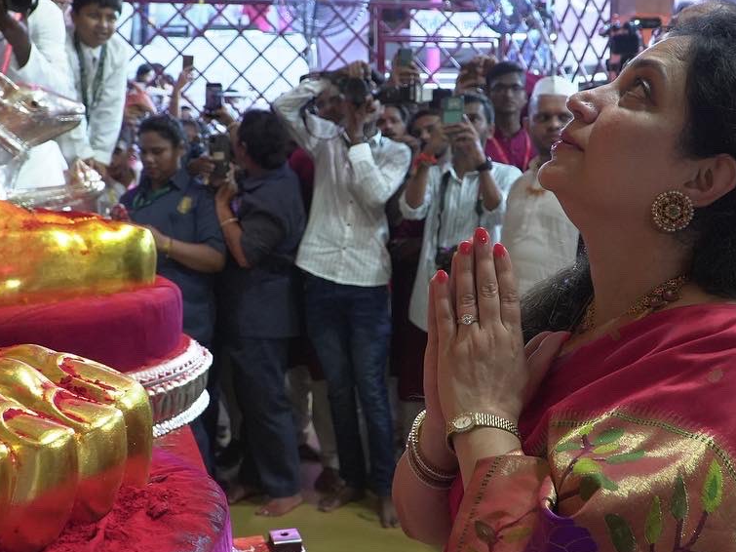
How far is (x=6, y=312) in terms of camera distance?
1.17 metres

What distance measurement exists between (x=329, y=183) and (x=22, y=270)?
211cm

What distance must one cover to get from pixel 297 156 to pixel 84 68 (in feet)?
3.50

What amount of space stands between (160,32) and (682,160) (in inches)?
234

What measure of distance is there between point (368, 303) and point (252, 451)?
63cm

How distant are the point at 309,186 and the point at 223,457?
102 centimetres

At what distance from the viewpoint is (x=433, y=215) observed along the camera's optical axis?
3094 mm

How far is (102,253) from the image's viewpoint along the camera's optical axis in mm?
1263

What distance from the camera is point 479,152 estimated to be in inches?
113

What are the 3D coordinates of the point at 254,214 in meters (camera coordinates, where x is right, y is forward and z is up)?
(-0.37, 3.25, 0.20)

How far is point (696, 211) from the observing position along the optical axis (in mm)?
922

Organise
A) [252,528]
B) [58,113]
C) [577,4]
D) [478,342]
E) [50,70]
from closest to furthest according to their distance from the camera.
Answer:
[478,342] < [58,113] < [50,70] < [252,528] < [577,4]

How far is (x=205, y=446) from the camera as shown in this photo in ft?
9.78

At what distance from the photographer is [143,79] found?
6365mm

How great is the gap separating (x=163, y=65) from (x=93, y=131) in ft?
12.7

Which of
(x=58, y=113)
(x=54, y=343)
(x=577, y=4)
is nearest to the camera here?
(x=54, y=343)

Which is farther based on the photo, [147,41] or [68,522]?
[147,41]

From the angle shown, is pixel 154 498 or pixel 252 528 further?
pixel 252 528

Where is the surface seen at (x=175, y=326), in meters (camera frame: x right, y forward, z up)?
(-0.25, 1.31, -0.06)

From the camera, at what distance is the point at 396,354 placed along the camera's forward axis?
344cm

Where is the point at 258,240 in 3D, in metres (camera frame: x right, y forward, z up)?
(-0.35, 3.23, 0.11)

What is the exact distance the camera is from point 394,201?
3274 mm

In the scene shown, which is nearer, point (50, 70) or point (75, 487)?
point (75, 487)
